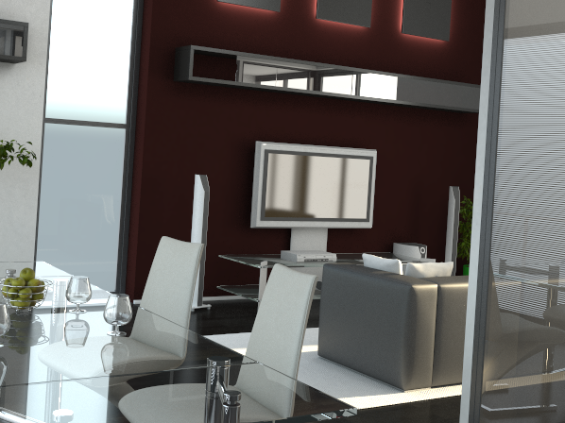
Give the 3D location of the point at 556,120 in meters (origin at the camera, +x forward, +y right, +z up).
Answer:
(3.26, 1.07, 0.36)

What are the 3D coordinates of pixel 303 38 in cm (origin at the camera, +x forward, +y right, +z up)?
(813, 21, 170)

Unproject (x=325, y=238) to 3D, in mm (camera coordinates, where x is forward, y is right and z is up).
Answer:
(8415, 429, -266)

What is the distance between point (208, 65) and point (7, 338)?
203 inches

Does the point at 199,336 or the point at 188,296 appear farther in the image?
the point at 188,296

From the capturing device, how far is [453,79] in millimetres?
9256

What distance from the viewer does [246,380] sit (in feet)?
7.98

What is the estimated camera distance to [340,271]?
5.62 meters

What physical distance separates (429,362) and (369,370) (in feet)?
1.29

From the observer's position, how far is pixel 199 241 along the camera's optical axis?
728cm

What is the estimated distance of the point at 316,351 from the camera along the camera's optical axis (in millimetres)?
6013

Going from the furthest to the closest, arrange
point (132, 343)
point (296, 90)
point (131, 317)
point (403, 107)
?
point (403, 107) → point (296, 90) → point (131, 317) → point (132, 343)

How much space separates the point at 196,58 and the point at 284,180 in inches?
56.1

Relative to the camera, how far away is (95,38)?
7.22m

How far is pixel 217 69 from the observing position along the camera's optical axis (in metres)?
7.65

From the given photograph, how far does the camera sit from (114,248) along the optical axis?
751 cm

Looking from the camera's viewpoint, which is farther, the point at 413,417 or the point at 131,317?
the point at 413,417

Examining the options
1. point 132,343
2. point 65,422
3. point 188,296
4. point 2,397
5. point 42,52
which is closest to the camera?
point 65,422

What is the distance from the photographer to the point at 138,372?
2437mm

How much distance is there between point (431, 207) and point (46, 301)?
21.0 feet

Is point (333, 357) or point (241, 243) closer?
point (333, 357)

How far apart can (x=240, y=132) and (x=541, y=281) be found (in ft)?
15.9

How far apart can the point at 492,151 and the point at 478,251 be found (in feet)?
1.42
